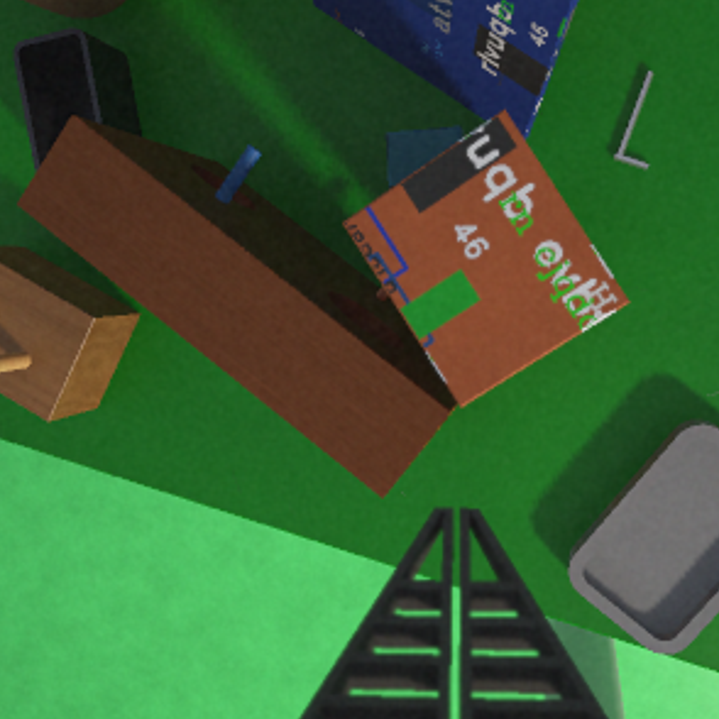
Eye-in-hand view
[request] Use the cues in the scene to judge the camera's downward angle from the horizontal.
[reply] 74°.
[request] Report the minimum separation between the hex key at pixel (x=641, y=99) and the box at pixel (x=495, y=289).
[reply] 4.0 cm.
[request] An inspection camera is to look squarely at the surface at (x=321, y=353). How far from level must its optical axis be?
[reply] 90°.
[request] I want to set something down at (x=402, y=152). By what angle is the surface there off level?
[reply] 1°.
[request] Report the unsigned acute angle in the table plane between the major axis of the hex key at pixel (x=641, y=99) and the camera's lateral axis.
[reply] 71°.
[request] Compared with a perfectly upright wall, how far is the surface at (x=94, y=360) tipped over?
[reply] 0°.
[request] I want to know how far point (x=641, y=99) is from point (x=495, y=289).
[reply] 20.1 cm.
